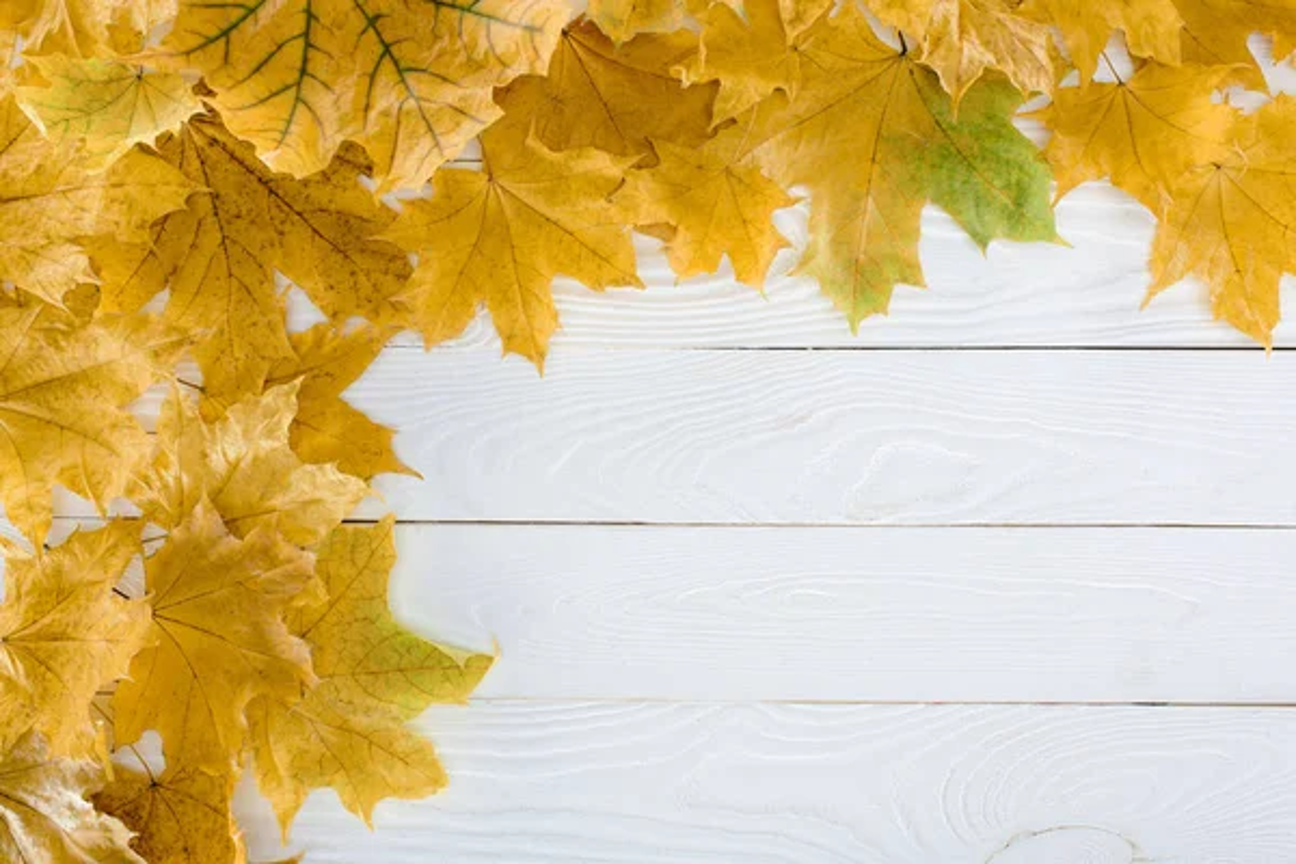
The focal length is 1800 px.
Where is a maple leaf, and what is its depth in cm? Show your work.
Position in the image: (255, 247)
Endpoints: (98, 266), (398, 249)
Apparent size = sqrt((398 - 98)^2 + (266 - 249)^2) = 300 px
Actual size: about 16.0 cm
Distance = focal length * actual size / apparent size = 1800 * 16.0 / 300 = 96.0 cm
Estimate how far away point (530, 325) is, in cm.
96.6
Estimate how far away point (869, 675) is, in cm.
100.8
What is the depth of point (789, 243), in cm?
96.9
